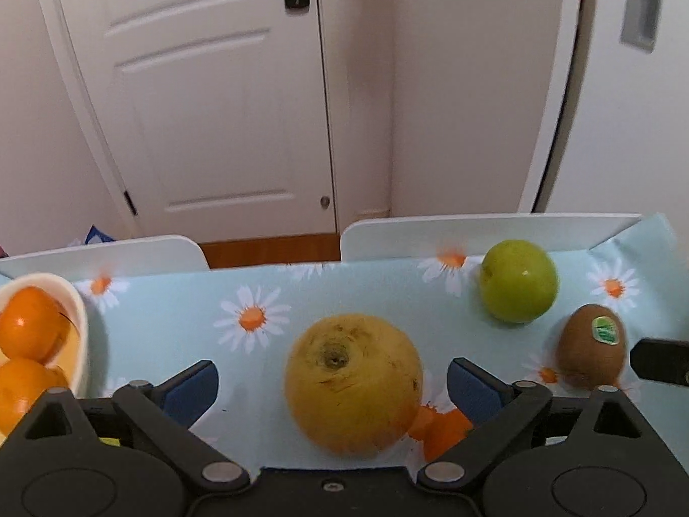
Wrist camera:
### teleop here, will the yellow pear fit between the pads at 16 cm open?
Yes

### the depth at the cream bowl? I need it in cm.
22.2

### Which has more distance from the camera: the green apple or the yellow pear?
green apple

